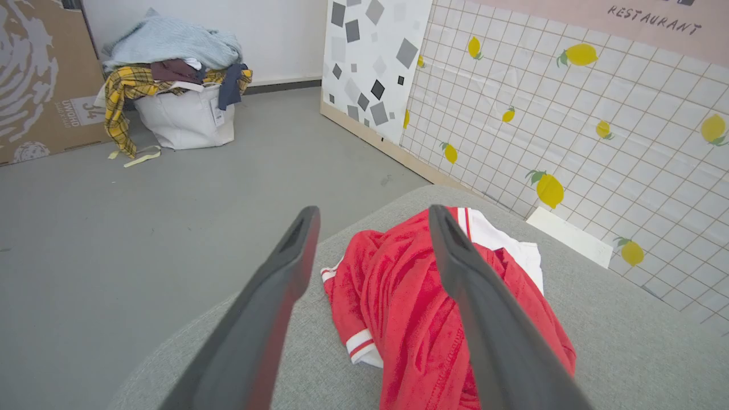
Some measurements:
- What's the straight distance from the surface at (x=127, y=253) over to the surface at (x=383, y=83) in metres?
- 1.017 m
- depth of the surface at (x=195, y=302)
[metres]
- 0.640 m
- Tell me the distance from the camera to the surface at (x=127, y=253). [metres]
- 0.712 m
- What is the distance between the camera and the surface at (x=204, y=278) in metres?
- 0.690 m
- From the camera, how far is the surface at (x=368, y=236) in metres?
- 0.301 m
